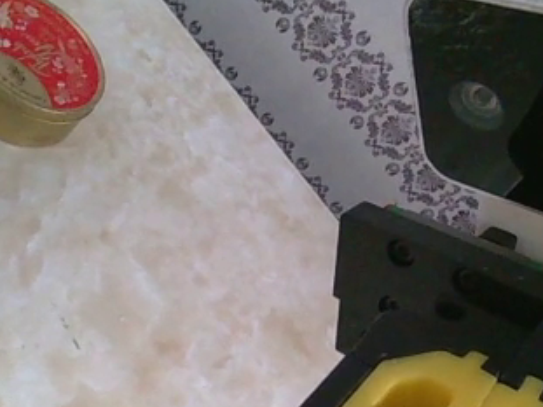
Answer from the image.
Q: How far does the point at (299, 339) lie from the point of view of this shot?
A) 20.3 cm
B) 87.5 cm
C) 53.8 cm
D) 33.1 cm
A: C
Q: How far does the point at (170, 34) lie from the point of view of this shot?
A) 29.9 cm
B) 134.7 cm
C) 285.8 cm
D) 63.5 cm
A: D
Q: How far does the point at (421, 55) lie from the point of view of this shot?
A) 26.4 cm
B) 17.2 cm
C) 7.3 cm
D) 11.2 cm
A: D
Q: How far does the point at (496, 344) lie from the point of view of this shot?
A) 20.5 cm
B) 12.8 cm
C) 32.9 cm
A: B
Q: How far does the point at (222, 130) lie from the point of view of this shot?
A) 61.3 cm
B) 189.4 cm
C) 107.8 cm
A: A
